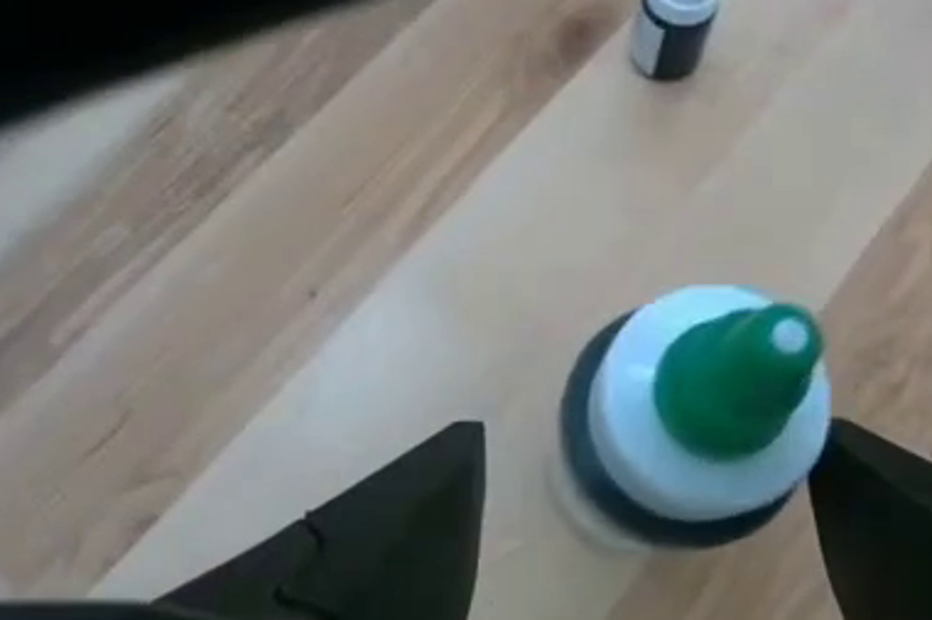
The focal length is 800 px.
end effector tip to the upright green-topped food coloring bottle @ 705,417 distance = 24 mm
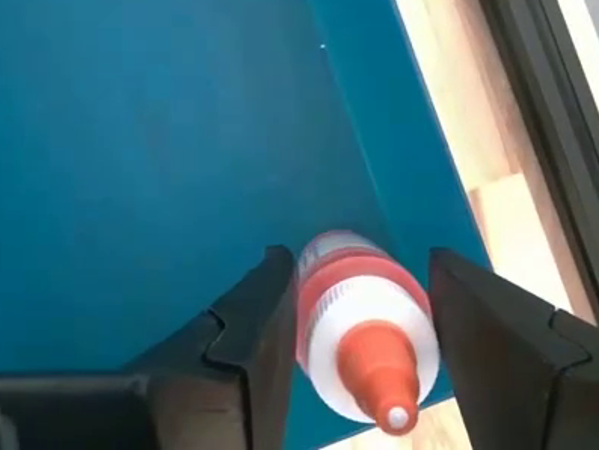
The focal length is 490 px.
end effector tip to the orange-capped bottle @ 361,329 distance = 21 mm
